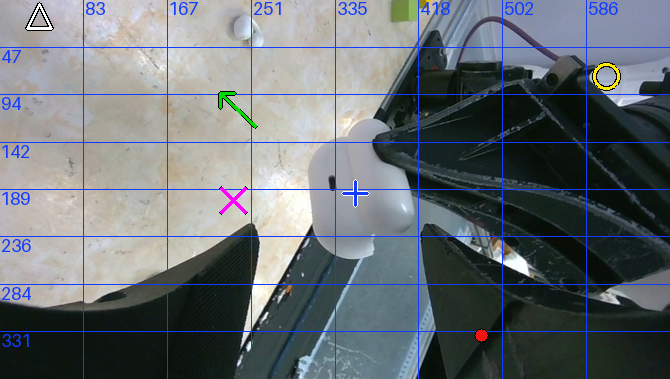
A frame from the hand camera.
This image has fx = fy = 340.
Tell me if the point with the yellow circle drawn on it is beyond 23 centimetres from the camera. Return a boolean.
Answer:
true
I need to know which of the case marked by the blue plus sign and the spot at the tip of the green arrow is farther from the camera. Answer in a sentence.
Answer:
The spot at the tip of the green arrow is the more distant one.
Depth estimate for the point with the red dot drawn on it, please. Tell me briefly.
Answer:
8.7 centimetres.
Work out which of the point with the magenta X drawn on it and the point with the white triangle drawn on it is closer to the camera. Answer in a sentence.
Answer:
The point with the white triangle drawn on it is the nearer one.
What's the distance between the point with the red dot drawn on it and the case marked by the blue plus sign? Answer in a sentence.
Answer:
The distance is about 8.0 centimetres.
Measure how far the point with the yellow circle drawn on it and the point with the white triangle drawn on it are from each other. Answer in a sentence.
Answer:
They're about 51.7 centimetres apart.
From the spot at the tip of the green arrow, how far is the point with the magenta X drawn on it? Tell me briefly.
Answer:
Just about 9.5 centimetres.
